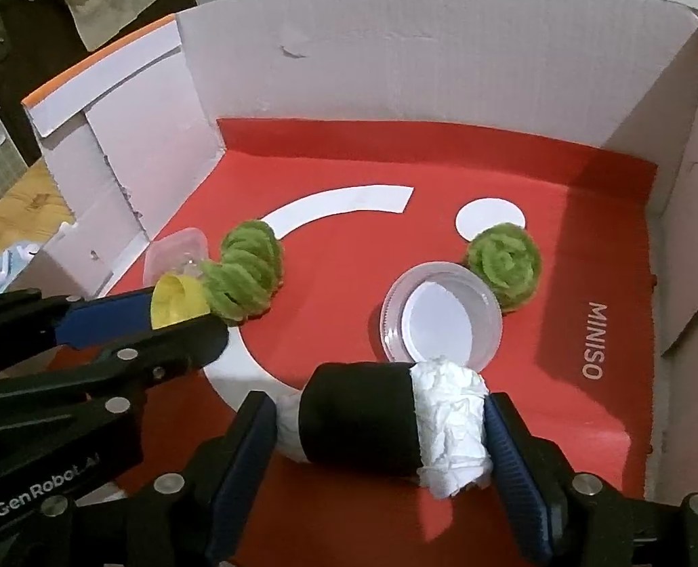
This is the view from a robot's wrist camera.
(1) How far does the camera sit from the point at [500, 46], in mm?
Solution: It's about 154 mm away.
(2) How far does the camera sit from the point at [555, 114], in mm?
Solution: It's about 163 mm away.
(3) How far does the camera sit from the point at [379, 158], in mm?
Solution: It's about 225 mm away.
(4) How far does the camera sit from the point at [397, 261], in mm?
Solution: It's about 180 mm away.
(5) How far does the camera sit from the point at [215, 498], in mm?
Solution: It's about 71 mm away.
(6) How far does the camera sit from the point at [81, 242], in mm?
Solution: It's about 189 mm away.
